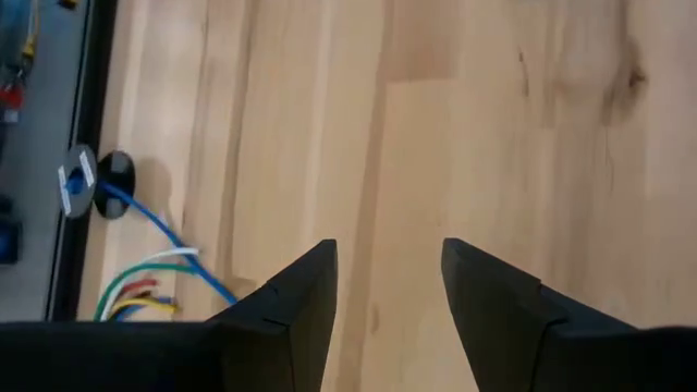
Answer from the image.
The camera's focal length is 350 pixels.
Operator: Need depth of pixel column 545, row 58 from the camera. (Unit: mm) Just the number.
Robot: 186
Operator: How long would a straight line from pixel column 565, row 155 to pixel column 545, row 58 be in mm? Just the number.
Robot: 53
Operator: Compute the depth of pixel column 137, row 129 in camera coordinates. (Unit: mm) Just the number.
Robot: 337
